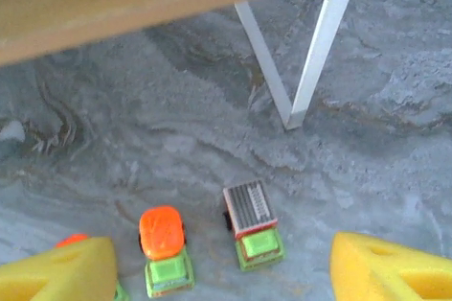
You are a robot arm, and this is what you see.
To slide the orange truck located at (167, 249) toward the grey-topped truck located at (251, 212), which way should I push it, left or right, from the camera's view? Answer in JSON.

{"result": "right"}

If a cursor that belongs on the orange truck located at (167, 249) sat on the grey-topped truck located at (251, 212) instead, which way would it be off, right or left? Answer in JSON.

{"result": "right"}

